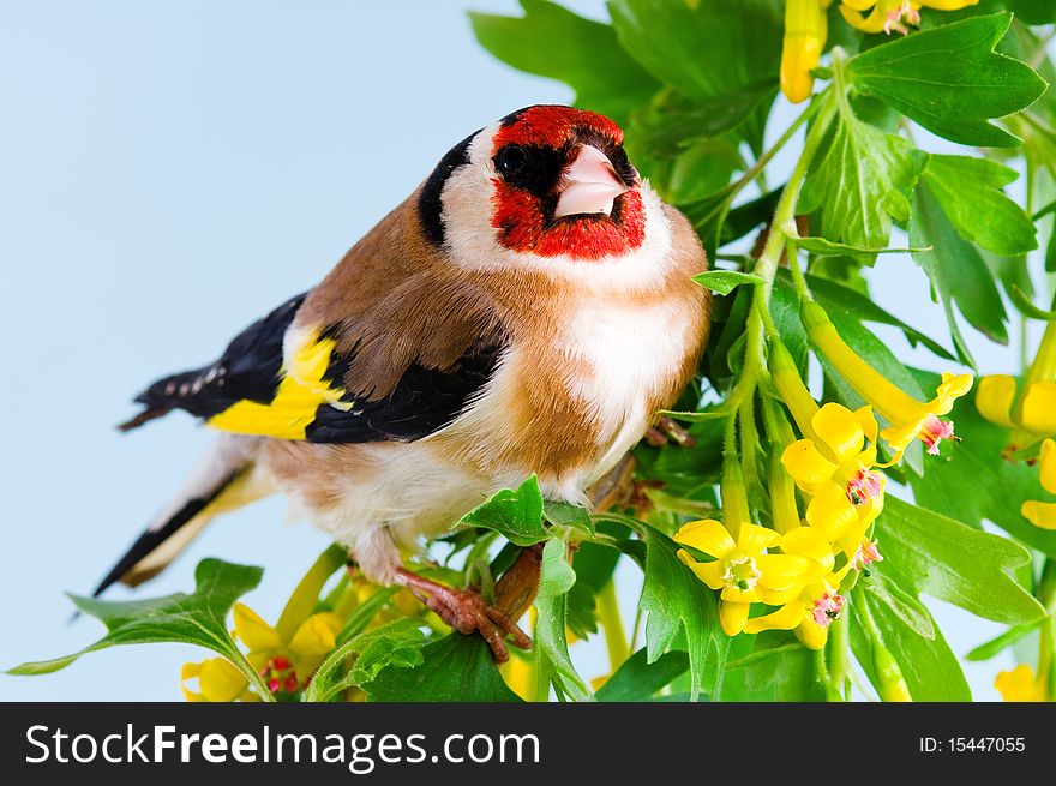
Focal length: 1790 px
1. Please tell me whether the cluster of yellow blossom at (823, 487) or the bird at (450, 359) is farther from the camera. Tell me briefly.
The bird is further away.
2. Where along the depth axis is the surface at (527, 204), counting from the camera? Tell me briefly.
The camera is 30.3 cm from the surface at (527, 204).
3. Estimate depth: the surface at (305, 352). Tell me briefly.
Close to 33.8 cm.
